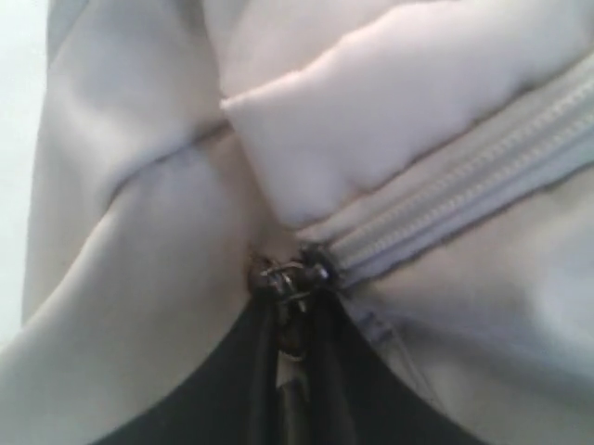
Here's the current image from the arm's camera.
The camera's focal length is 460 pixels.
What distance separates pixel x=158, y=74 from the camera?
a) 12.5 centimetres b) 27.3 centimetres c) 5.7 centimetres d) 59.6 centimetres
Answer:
a)
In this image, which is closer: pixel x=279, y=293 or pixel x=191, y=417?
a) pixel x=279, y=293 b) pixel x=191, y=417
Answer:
b)
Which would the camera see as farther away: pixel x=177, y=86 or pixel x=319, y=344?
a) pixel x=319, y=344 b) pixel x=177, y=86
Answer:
b)
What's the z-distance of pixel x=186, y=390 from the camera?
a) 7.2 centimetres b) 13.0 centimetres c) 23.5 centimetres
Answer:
a)
